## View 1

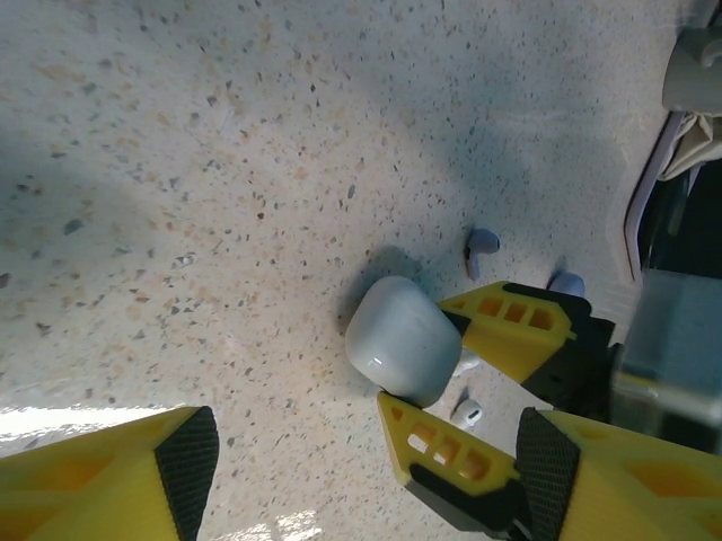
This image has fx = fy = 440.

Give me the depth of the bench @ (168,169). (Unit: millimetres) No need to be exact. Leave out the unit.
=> 120
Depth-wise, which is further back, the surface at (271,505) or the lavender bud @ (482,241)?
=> lavender bud @ (482,241)
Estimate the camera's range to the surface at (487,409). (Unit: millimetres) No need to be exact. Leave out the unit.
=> 346
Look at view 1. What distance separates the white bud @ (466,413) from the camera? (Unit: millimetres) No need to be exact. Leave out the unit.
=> 295
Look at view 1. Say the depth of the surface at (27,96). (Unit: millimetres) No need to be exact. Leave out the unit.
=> 94
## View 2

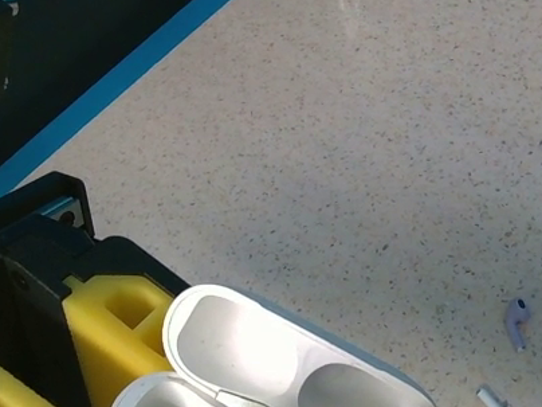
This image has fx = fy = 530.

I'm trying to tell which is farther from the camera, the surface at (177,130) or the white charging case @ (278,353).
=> surface at (177,130)
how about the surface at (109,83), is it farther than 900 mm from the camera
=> No
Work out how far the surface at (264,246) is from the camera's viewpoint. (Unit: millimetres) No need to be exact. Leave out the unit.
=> 423
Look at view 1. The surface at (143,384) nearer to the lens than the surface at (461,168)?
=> Yes
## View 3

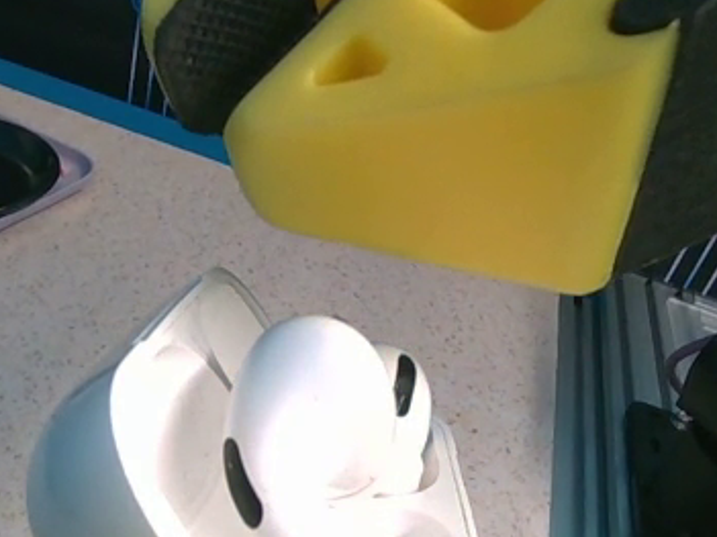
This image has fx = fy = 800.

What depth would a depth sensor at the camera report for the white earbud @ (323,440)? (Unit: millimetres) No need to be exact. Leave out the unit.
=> 70
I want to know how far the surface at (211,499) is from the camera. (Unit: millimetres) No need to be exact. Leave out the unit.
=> 63
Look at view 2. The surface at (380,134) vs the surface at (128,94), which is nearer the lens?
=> surface at (380,134)
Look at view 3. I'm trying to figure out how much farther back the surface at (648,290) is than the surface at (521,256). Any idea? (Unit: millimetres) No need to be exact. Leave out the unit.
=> 641
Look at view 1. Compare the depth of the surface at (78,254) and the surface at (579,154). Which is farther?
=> surface at (579,154)
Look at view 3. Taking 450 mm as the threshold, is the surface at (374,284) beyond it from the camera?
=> Yes
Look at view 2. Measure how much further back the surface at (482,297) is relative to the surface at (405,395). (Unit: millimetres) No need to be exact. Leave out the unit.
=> 240
